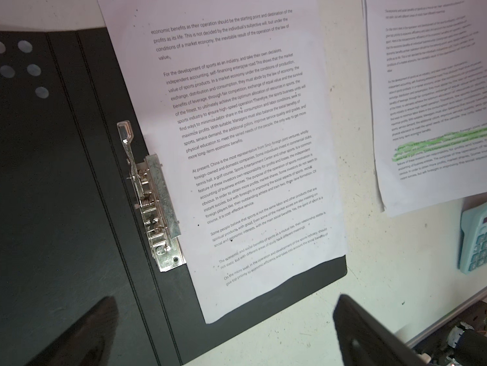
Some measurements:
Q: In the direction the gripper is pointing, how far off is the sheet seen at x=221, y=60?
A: About 17.6 centimeters
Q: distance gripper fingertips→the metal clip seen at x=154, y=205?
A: About 12.8 centimeters
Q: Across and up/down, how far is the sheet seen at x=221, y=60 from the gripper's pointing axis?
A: Right 0.3 centimeters, up 9.5 centimeters
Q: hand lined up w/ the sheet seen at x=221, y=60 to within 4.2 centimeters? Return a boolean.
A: False
